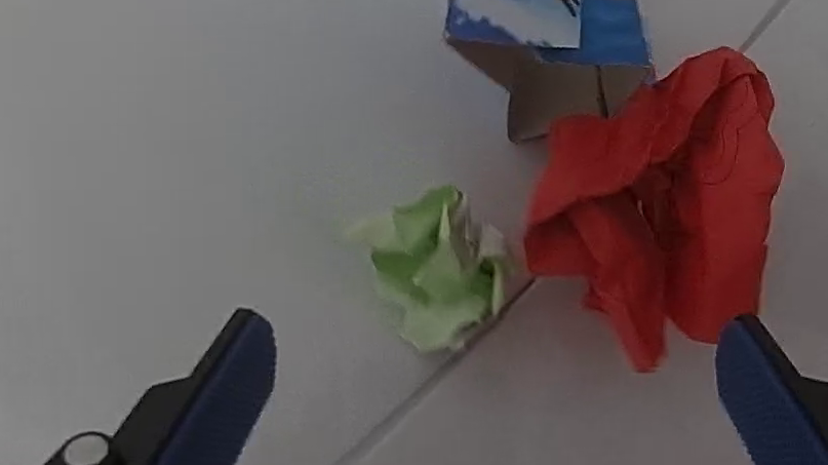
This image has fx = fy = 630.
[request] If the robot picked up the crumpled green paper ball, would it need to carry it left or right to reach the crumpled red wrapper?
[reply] right
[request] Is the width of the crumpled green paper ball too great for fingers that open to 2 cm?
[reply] Yes
